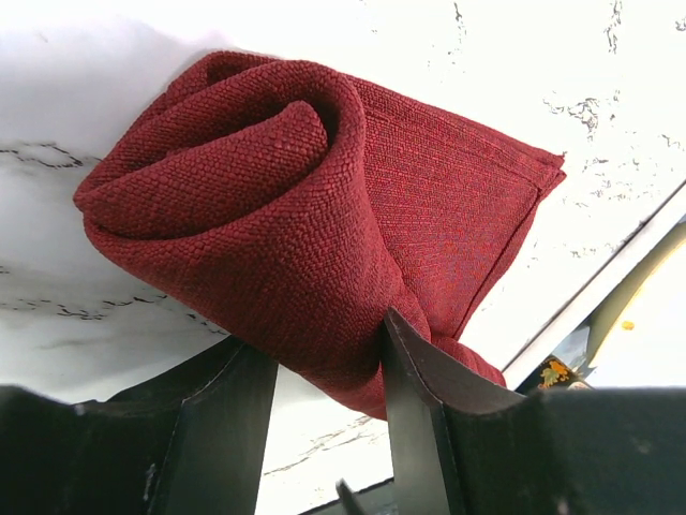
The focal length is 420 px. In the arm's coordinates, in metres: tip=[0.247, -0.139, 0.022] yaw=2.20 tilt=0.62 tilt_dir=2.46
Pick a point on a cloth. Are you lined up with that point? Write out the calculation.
Cloth: pixel (296, 199)
Where the gripper would land if it went straight down: (327, 315)
Gap right in the image ≈ -0.018 m
Gap up in the image ≈ 0.065 m
Image right, in the arm's axes = (cos(yaw), sin(yaw)) = (cos(2.20), sin(2.20)) = (-0.589, 0.808)
Image up, in the arm's axes = (-sin(yaw), cos(yaw)) = (-0.808, -0.589)
Move = gap right × image right + gap up × image up = -0.018 × (-0.589, 0.808) + 0.065 × (-0.808, -0.589) = (-0.042, -0.053) m
New position = tip + move = (0.247, -0.139) + (-0.042, -0.053) = (0.205, -0.192) m
Length of the move = √((-0.042)² + (-0.053)²) = 0.068 m
Lined up (within 0.02 m)? 0.068 ≥ 0.02, so no
